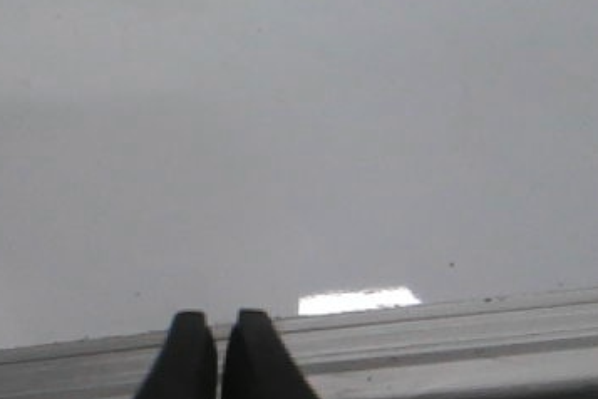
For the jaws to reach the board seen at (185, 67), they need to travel 0.2 inches to the left, 0.9 inches up and 3.0 inches forward.
